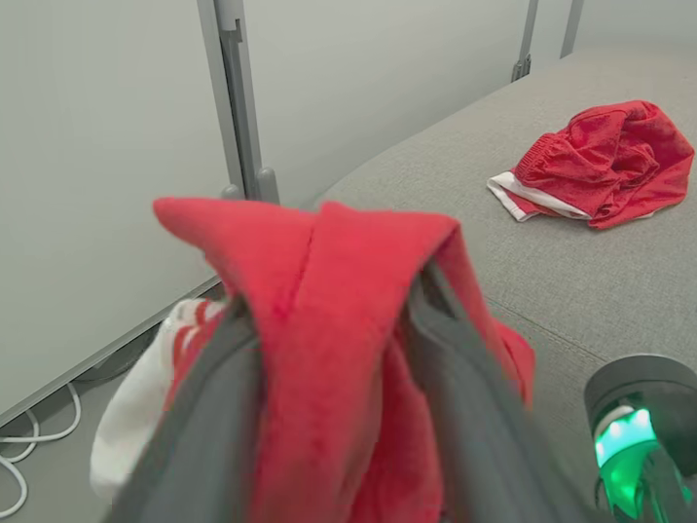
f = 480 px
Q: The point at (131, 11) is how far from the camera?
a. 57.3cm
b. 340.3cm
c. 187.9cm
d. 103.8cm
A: a
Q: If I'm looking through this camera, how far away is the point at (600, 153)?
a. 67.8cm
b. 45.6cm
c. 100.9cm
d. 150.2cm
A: b
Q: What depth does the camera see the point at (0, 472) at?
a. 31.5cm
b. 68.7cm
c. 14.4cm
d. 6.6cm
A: b
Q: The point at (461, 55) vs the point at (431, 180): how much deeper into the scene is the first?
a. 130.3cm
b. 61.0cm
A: b
